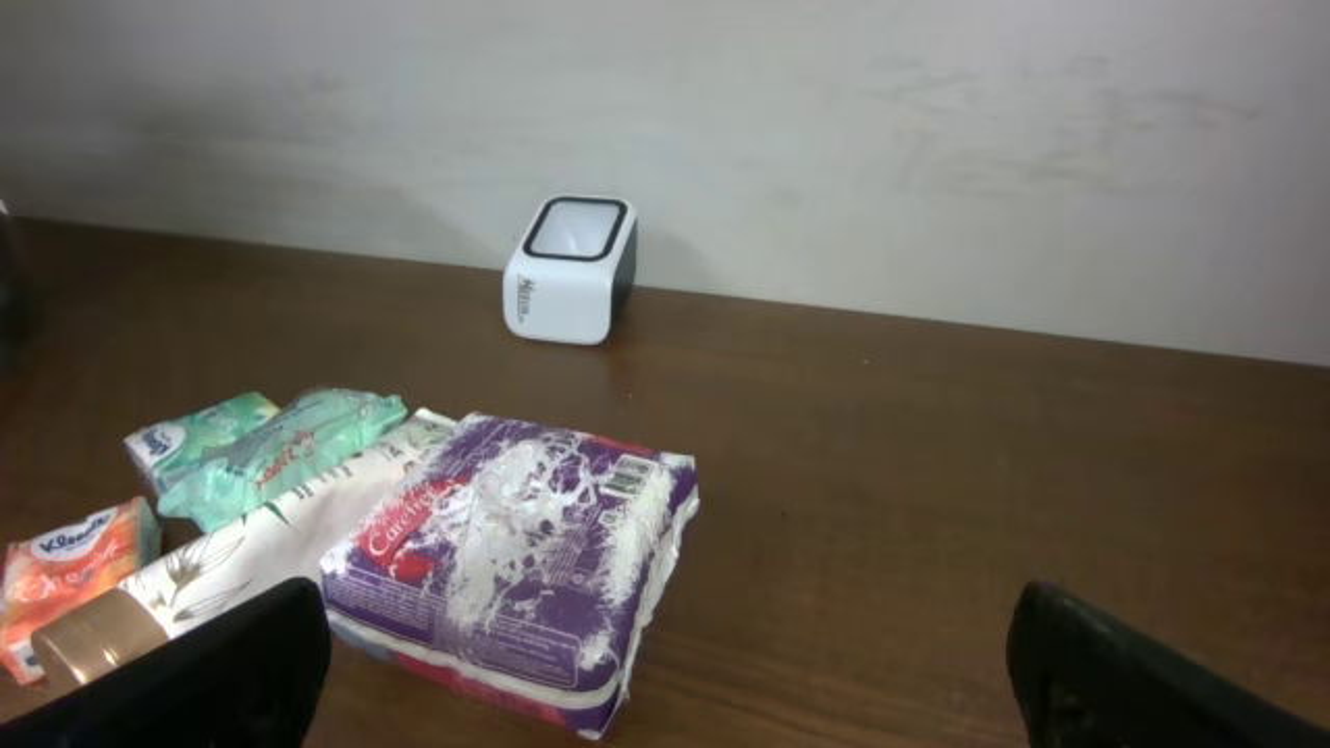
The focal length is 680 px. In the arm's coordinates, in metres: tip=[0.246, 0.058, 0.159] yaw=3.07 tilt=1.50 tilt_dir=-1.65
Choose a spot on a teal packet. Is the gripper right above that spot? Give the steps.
Teal packet: pixel (325, 426)
Spot straight below the gripper: below the picture
Gap right in the picture ≈ -0.179 m
Gap up in the picture ≈ 0.235 m
Picture right, in the arm's axes = (cos(yaw), sin(yaw)) = (cos(3.07), sin(3.07)) = (-0.997, 0.072)
Picture up, in the arm's axes = (-sin(yaw), cos(yaw)) = (-0.072, -0.997)
Move = gap right × picture right + gap up × picture up = -0.179 × (-0.997, 0.072) + 0.235 × (-0.072, -0.997) = (0.162, -0.247) m
New position = tip + move = (0.246, 0.058) + (0.162, -0.247) = (0.408, -0.189) m
Length of the move = √(0.162² + (-0.247)²) = 0.295 m
Lined up (within 0.02 m)? 0.295 ≥ 0.02, so no
